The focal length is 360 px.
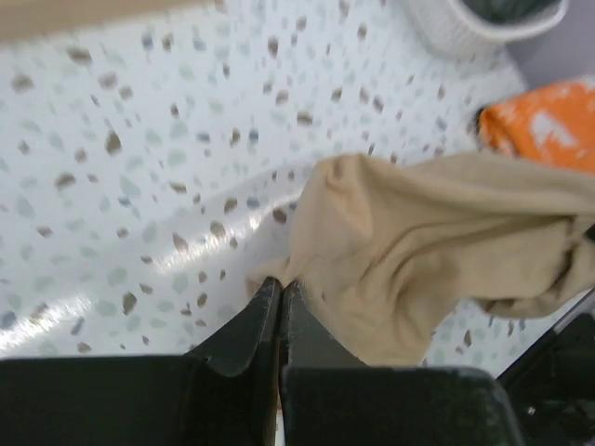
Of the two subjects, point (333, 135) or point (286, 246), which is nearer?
point (286, 246)

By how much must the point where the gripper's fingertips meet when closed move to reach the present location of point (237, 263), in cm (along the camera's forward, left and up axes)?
(23.6, 6.2, -1.5)

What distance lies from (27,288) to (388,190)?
0.327m

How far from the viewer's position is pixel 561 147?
0.507 m

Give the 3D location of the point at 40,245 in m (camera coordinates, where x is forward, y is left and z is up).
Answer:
(0.329, 0.241, -0.018)

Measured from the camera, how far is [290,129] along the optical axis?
0.439 metres

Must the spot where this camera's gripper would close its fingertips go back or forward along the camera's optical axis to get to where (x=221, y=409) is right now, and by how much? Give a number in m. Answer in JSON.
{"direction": "back", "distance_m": 0.100}

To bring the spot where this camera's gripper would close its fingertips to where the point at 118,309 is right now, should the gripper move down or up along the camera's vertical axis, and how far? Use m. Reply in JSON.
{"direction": "down", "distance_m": 0.054}

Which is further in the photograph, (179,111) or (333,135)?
(333,135)

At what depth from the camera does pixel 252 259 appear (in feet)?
1.280

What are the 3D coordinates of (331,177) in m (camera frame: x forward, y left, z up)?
(0.280, -0.022, 0.037)

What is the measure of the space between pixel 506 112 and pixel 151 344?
20.90 inches

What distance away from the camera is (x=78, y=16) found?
1.203 feet

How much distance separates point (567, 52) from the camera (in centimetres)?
58.0

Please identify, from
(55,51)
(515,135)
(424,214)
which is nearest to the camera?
(424,214)

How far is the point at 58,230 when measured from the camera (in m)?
0.336

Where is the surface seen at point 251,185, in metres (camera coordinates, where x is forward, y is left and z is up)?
(0.408, 0.058, 0.046)

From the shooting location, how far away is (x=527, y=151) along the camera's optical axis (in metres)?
0.498

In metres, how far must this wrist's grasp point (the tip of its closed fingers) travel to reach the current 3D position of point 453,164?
0.226

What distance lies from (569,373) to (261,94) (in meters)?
0.516

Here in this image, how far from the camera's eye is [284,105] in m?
0.444

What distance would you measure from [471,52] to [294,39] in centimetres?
26.6

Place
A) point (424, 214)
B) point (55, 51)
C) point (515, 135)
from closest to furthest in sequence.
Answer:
point (424, 214) < point (55, 51) < point (515, 135)

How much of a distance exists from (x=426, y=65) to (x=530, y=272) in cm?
36.1

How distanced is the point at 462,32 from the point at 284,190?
32.4 cm

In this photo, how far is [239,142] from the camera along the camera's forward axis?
414 mm
